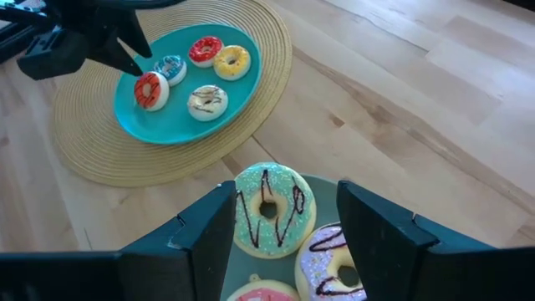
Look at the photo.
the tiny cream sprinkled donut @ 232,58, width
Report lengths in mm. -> About 49 millimeters.
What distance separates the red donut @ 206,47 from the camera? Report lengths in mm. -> About 374 millimeters.
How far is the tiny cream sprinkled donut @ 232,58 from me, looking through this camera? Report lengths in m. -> About 0.352 meters.
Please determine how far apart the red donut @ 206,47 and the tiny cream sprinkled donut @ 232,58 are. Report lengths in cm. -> About 5.0 centimeters.
